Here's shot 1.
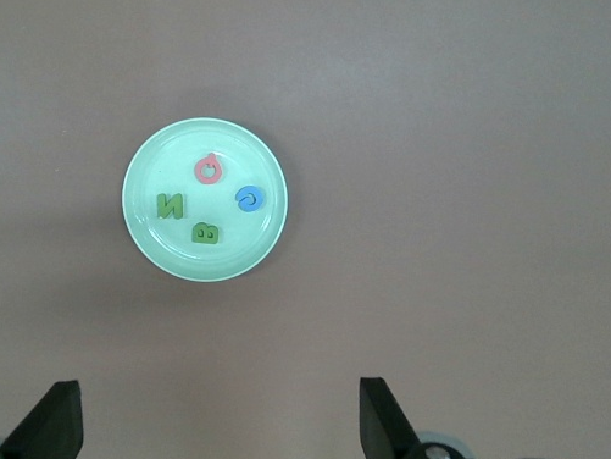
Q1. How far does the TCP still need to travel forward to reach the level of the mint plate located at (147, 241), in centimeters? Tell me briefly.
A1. The mint plate located at (147, 241) is 42.0cm ahead.

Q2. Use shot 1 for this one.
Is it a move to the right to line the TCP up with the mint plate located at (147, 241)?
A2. Nope.

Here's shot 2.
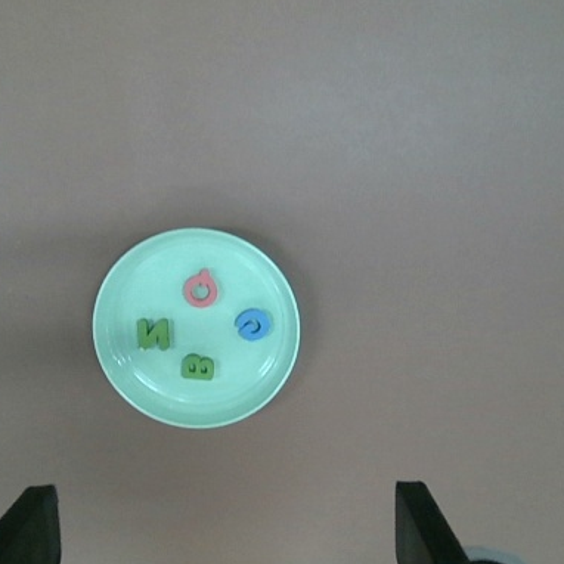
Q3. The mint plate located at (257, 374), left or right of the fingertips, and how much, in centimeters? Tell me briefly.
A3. Around 0.7cm right.

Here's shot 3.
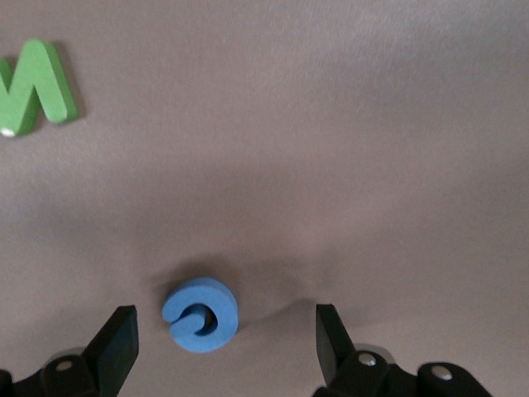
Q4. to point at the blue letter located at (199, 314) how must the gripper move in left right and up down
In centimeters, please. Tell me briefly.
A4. Translate 1.1cm left and 0.6cm up.

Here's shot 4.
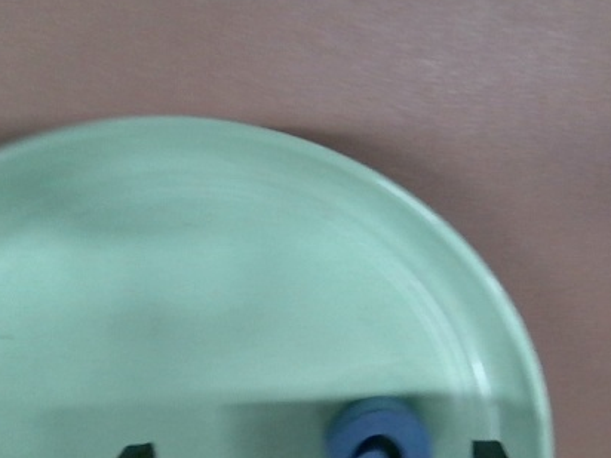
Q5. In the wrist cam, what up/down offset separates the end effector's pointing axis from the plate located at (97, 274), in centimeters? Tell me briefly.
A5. Jog 5.2cm up.

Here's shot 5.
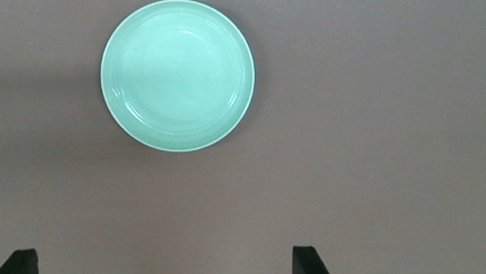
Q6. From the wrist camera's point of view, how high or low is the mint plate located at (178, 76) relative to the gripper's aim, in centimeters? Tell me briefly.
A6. Move 4.2cm up.

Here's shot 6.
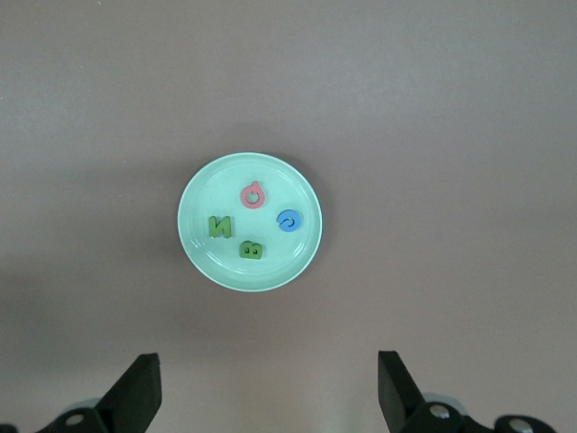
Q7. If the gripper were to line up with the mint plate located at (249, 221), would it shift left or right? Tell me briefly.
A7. Should be left.

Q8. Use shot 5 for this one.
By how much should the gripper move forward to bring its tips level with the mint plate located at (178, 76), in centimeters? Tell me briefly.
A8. It's 41.8cm.

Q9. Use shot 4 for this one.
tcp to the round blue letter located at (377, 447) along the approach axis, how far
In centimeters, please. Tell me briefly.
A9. The round blue letter located at (377, 447) is 0.6cm ahead.

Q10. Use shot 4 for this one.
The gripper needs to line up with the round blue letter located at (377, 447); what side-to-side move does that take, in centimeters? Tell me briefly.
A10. Just about 1.8cm right.

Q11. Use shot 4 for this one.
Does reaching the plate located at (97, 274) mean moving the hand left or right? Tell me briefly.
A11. Easy: left.

